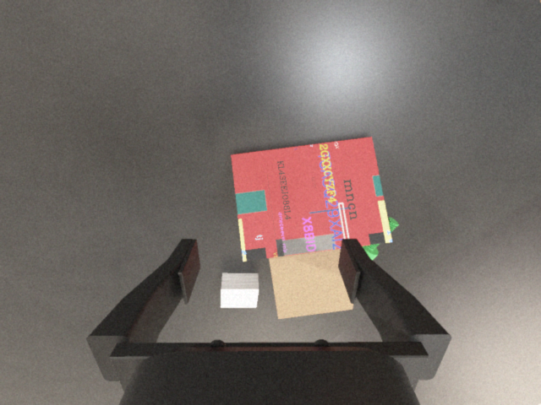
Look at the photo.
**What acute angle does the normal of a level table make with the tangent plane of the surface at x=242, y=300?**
90°

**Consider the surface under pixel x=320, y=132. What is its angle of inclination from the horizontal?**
0°

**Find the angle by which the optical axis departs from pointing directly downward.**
36°

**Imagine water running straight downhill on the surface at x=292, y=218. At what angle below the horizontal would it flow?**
44°

